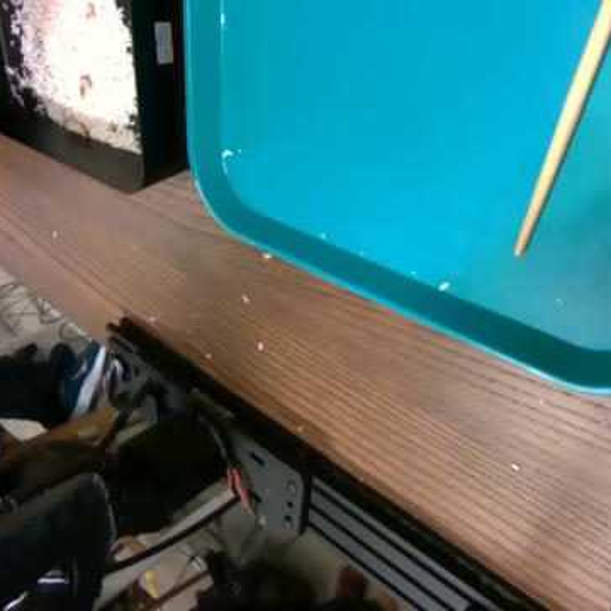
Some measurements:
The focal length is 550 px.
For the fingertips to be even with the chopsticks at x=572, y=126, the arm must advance 15.9 cm.
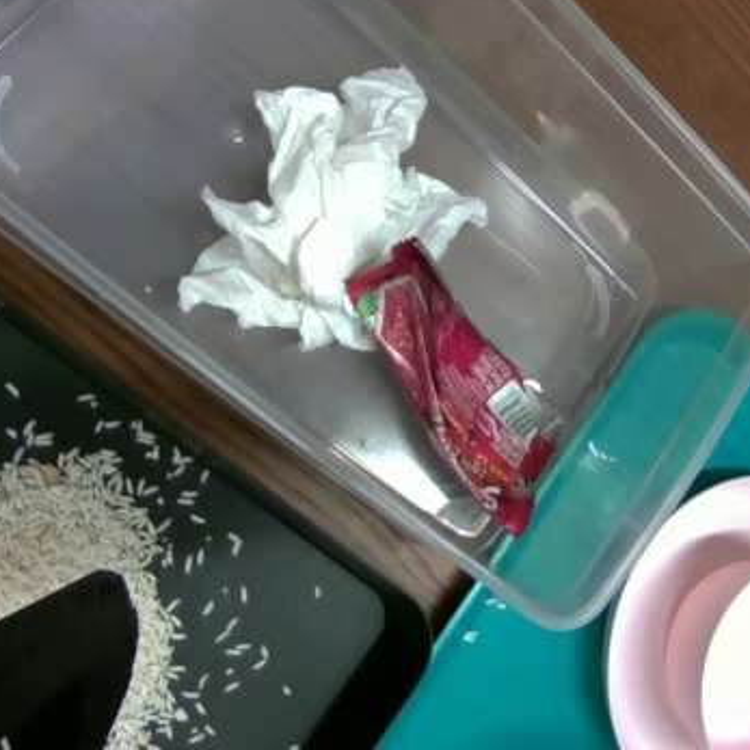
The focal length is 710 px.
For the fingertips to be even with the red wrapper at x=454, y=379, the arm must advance 20.1 cm.
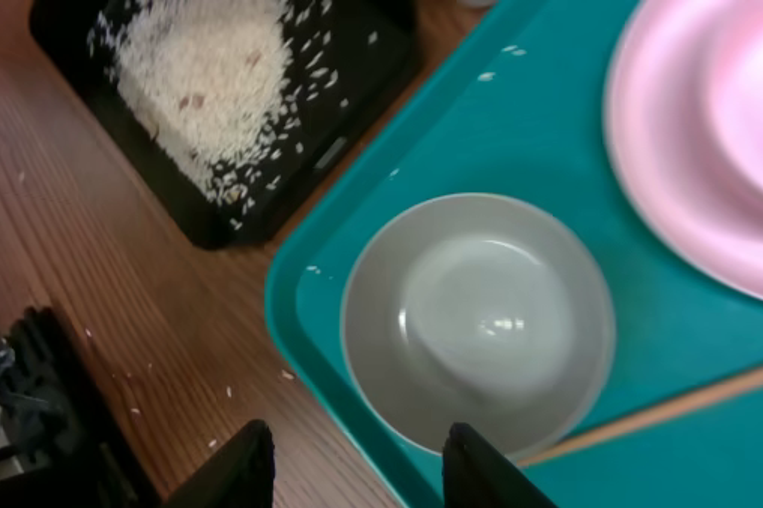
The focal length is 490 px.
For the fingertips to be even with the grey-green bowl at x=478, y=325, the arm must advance 15.3 cm.
